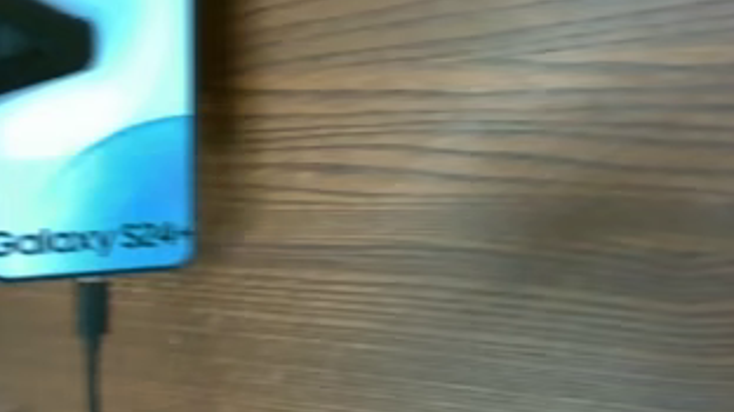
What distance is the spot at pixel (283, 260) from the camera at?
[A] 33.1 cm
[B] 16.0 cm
A
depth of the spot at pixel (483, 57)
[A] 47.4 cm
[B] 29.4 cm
B
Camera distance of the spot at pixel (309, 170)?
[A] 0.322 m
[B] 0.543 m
A
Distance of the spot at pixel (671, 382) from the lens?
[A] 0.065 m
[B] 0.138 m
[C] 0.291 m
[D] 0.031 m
C
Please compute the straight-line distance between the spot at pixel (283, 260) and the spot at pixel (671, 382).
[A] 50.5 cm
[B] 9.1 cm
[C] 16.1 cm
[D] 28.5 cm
C
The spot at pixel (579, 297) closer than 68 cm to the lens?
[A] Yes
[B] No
A
